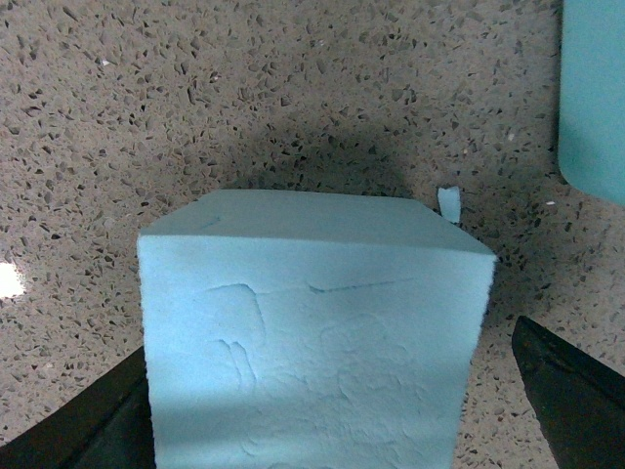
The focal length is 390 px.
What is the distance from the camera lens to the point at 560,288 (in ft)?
0.40

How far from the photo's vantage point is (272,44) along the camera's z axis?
0.10m

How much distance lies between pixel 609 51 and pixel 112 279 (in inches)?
5.77

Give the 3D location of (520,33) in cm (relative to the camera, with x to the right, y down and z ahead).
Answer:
(5.6, -5.5, 10.3)

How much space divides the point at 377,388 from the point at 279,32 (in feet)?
0.30

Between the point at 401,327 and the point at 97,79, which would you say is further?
the point at 97,79

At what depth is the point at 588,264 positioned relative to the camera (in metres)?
0.12

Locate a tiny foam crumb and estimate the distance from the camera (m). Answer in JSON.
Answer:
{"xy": [450, 202], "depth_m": 0.114}

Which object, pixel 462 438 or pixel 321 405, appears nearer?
pixel 321 405

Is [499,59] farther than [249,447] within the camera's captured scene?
Yes

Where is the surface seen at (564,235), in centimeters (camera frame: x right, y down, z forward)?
(7.7, -0.1, 11.8)

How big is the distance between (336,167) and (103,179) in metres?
0.07

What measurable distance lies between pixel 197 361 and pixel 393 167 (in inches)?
2.97

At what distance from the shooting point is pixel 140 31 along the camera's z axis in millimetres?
103

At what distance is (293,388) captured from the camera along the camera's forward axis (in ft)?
0.22

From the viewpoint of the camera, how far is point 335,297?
6.3cm

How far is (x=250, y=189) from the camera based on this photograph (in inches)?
4.47

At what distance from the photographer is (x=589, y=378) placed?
75mm
